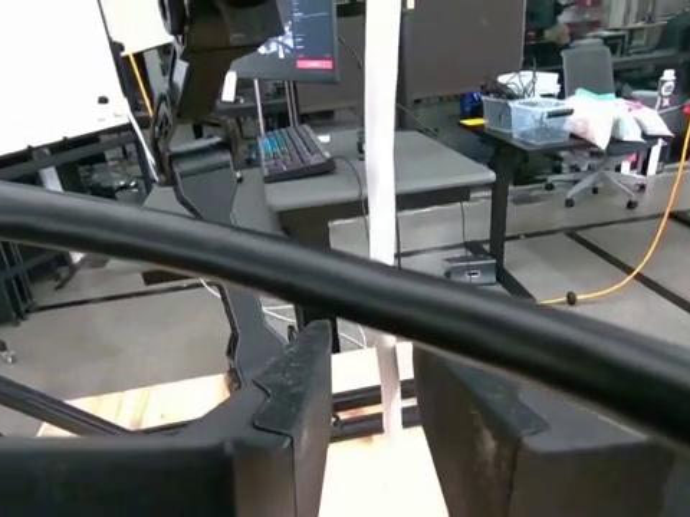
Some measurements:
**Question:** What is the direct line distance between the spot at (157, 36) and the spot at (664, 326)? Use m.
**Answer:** 3.33 m

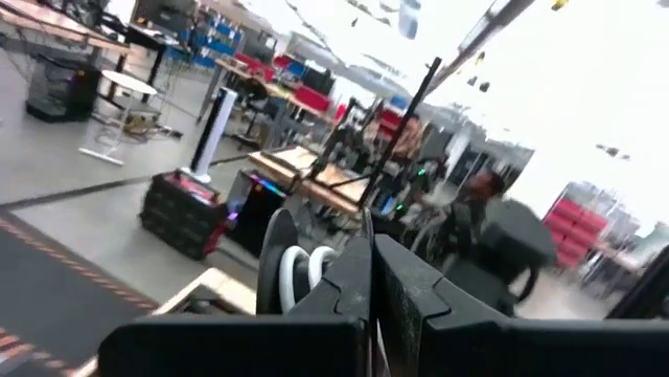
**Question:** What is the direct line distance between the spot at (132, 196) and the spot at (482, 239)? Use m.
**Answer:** 2.83 m

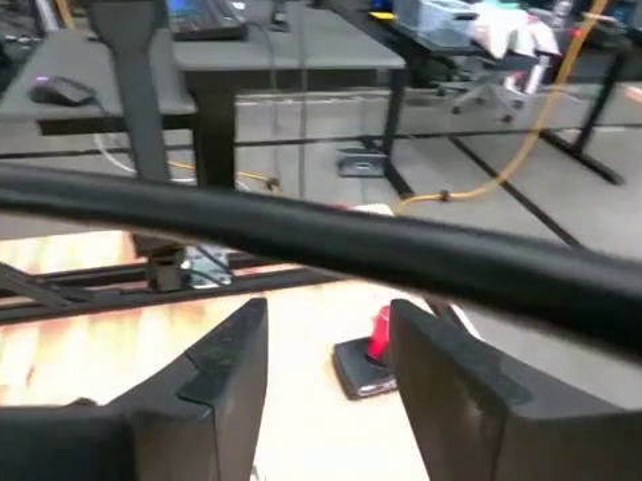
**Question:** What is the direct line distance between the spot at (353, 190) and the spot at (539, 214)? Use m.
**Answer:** 0.99 m

